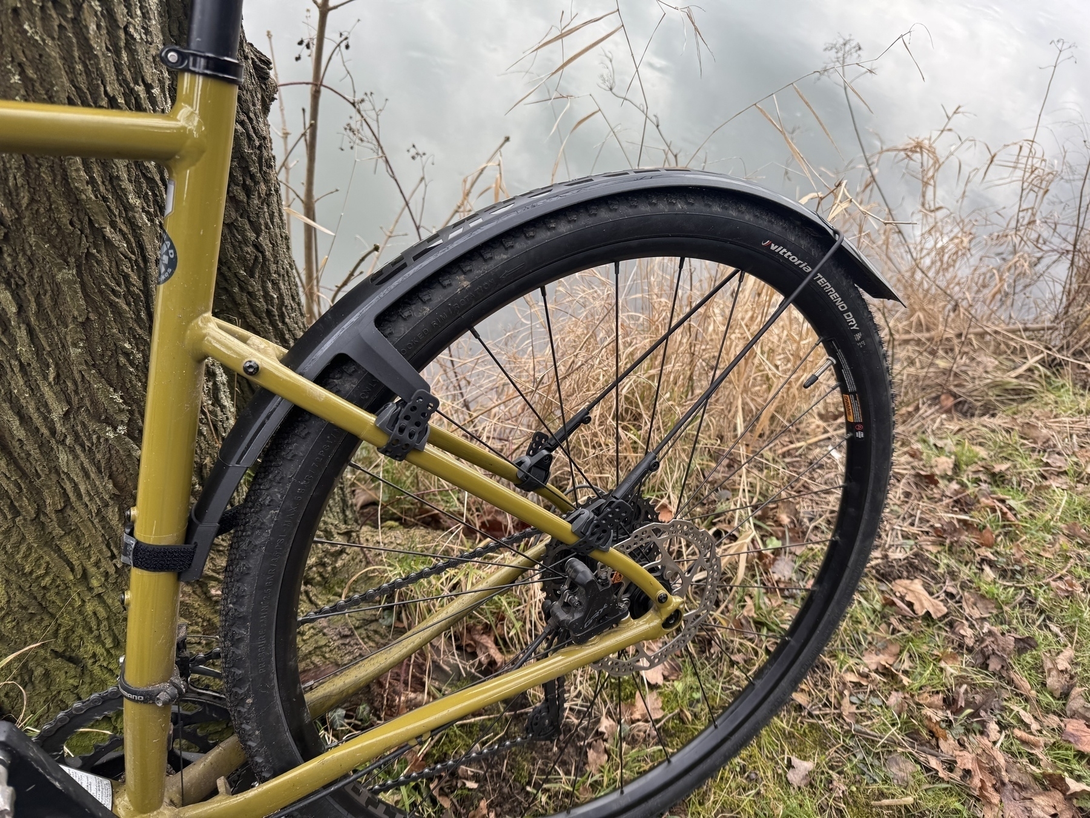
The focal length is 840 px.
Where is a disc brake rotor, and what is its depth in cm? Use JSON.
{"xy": [679, 577], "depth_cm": 86.6}
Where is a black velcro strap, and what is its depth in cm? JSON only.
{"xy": [156, 555], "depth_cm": 63.0}
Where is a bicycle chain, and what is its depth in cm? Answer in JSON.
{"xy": [415, 576], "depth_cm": 85.9}
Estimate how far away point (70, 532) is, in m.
0.817
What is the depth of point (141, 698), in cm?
67.0
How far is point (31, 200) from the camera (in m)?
0.668
